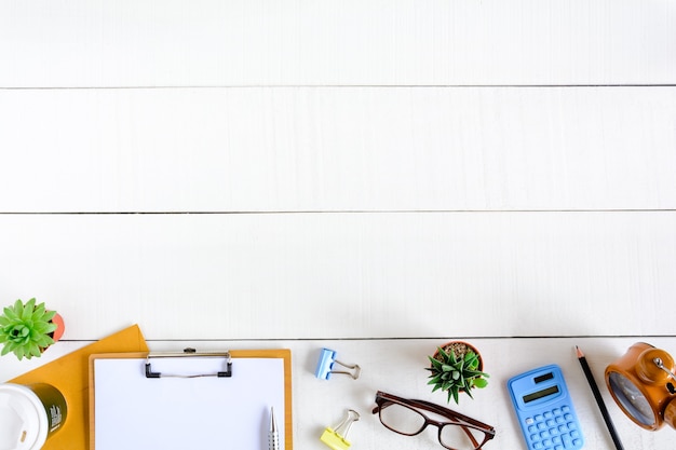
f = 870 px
Input: Need depth of the eyeglass temple arm at pixel 455,416 from the camera.
Output: It's 968mm away.
Input: Give the depth of the small potted cactus at pixel 457,369 relative to the camera.
Output: Estimated at 922mm.
Input: Camera distance of the blue binder clip at pixel 329,363?
Output: Close to 965mm.
Input: Estimate the camera's range to the metal clip on clipboard at pixel 189,354.
Output: I'd estimate 969mm.
Input: Give an estimate of the distance between the metal clip on clipboard at pixel 189,354 and the eyeglass temple arm at pixel 455,416.
Output: The distance is about 305mm.
Input: how far apart the small potted cactus at pixel 457,369 and the surface at 346,259
Output: My estimate is 176mm.
Input: How far away from the viewer does the surface at 1,116 sit?
Output: 994mm or so.
